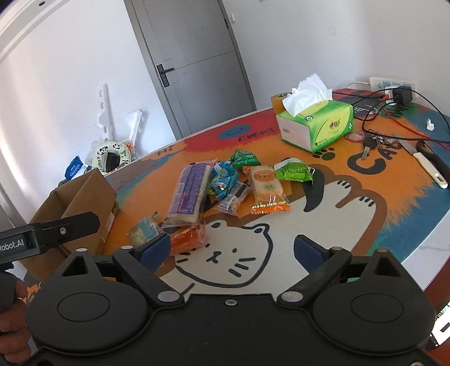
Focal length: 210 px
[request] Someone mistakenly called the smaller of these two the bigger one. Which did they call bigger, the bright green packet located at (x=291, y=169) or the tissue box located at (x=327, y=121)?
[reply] the bright green packet
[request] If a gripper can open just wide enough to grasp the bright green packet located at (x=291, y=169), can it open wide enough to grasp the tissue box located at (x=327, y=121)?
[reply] no
